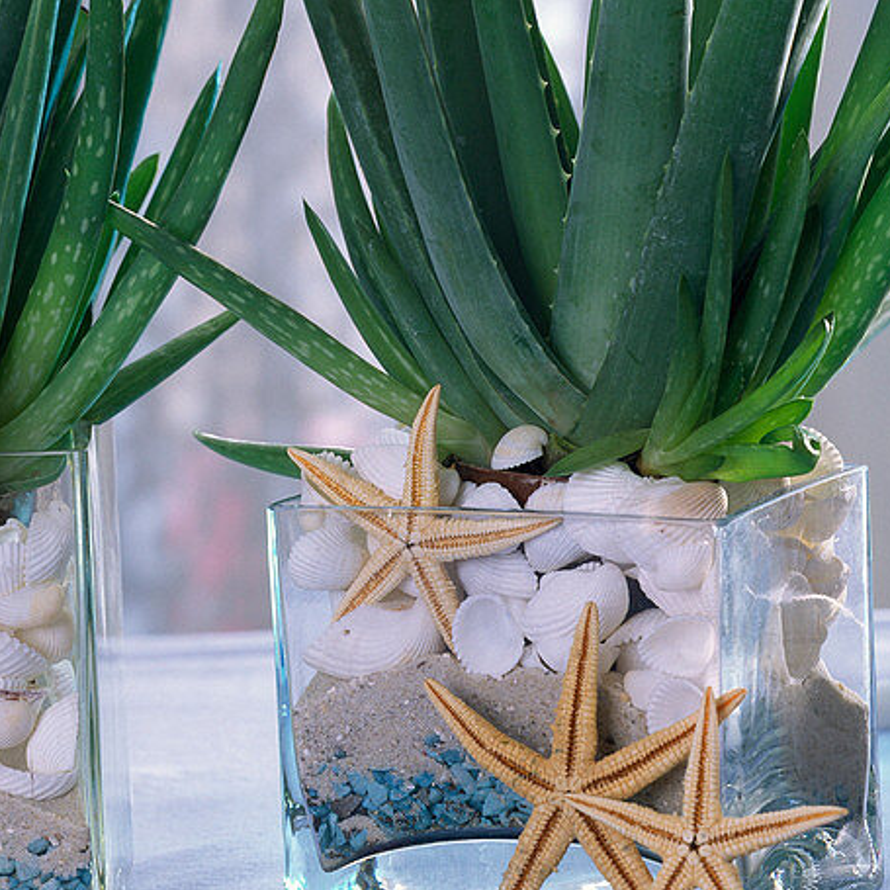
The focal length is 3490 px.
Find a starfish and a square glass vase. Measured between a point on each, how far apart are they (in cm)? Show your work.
Starfish: at (568, 789), depth: about 67.1 cm
Square glass vase: at (466, 822), depth: about 69.0 cm
Difference in the image plane: about 2.0 cm
Depth difference = 69.0 - 67.1 = 1.9 cm
Distance = sqrt(difference in the image plane^2 + depth difference^2) = sqrt(2.0^2 + 1.9^2) = 2.8 cm
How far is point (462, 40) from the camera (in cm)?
73.7
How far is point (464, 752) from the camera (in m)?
0.686
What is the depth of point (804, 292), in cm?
71.6
